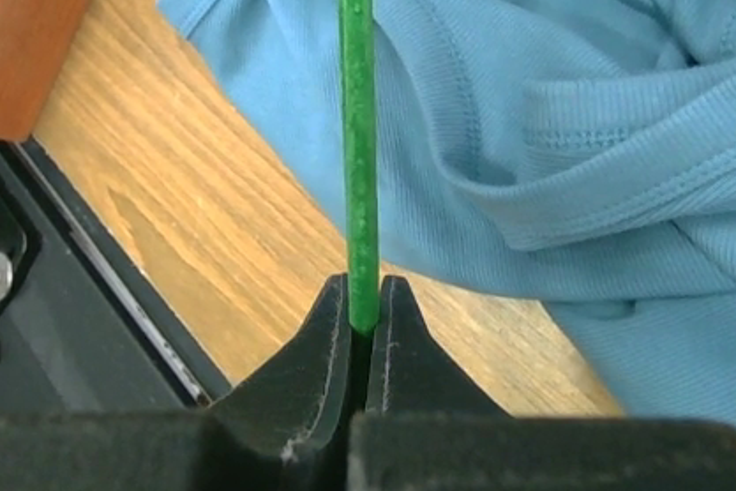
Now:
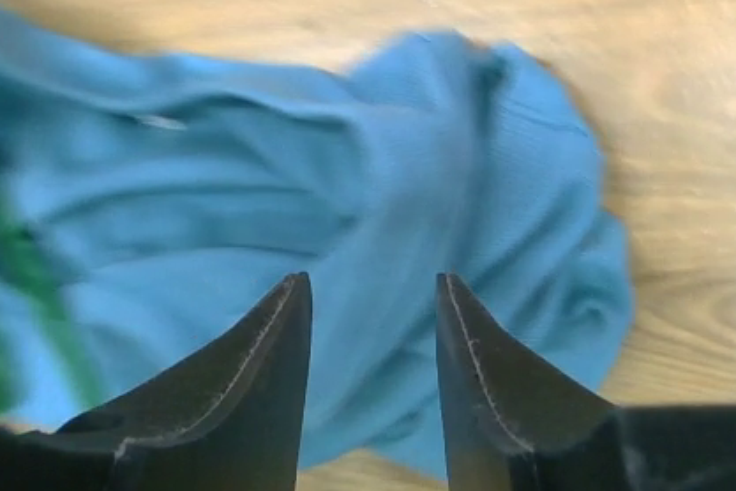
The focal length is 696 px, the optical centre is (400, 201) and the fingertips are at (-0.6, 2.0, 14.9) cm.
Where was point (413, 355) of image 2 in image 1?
[684, 241]
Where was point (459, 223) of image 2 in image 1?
out of view
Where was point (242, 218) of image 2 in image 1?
[560, 14]
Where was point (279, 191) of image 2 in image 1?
[630, 4]
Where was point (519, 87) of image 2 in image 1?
out of view
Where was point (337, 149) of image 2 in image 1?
out of view
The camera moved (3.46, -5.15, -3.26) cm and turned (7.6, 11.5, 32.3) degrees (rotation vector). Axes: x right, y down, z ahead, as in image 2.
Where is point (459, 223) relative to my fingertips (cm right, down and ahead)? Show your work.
Same point in image 1: out of view, so can't triangulate
Estimated depth: about 20.1 cm
Right of the camera = (x - centre x) * depth / focal length = (459 - 400) * 20.1 / 696 = 1.7 cm
Down from the camera = (y - centre y) * depth / focal length = (223 - 201) * 20.1 / 696 = 0.6 cm
From the fingertips = (right, down, depth) - fingertips = (1.7, 0.6, 20.1) - (-0.6, 2.0, 14.9) = (2.3, -1.4, 5.2) cm
Would the fingertips close on that exact spot? no
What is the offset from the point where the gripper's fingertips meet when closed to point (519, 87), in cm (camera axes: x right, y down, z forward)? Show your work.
Same point in image 1: out of view, so can't triangulate
Estimated depth: about 21.4 cm
Right of the camera = (x - centre x) * depth / focal length = (519 - 400) * 21.4 / 696 = 3.7 cm
Down from the camera = (y - centre y) * depth / focal length = (87 - 201) * 21.4 / 696 = -3.5 cm
From the fingertips = (right, down, depth) - fingertips = (3.7, -3.5, 21.4) - (-0.6, 2.0, 14.9) = (4.3, -5.5, 6.5) cm
Would the fingertips close on that exact spot? no
